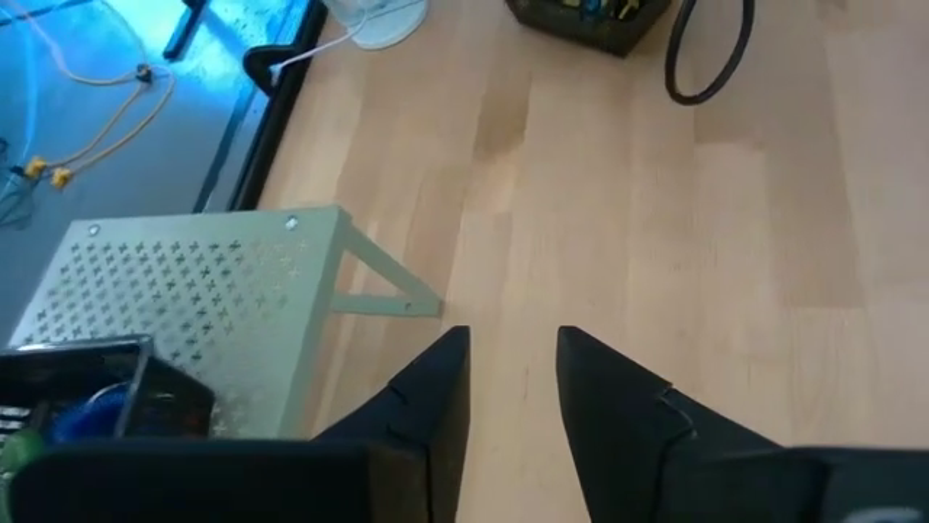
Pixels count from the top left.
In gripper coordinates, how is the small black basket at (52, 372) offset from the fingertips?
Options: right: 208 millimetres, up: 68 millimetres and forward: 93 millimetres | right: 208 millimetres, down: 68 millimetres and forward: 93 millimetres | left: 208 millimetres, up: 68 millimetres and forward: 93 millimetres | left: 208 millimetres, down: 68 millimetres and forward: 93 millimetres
left: 208 millimetres, down: 68 millimetres and forward: 93 millimetres
